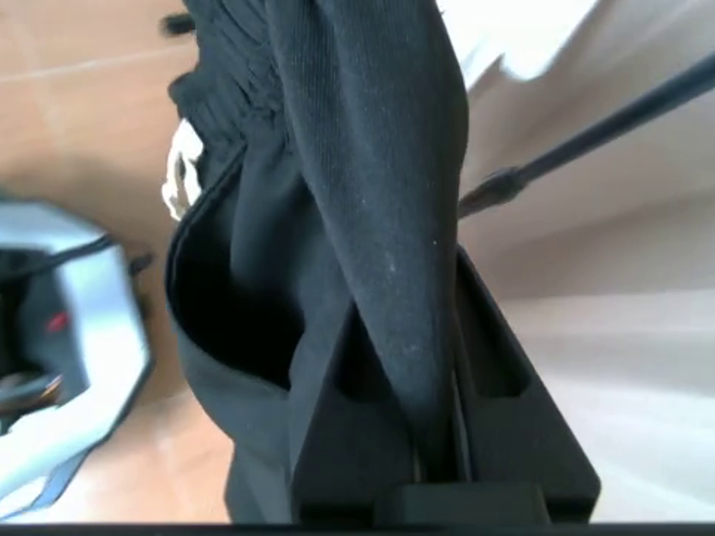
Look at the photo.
1. In three-dimensional space, how far apart are pixel x=75, y=146 and pixel x=52, y=158?
A: 0.113 m
B: 0.026 m
C: 0.054 m
D: 0.013 m
C
2. Can you estimate how far pixel x=160, y=23 is from pixel x=139, y=219?
A: 0.502 m
B: 0.236 m
A
3. please estimate depth for pixel x=160, y=23
A: 0.262 m
B: 1.222 m
C: 0.731 m
D: 0.438 m
B
4. Find the distance between pixel x=75, y=146 and the camera.
A: 1.642 m
B: 1.142 m
B
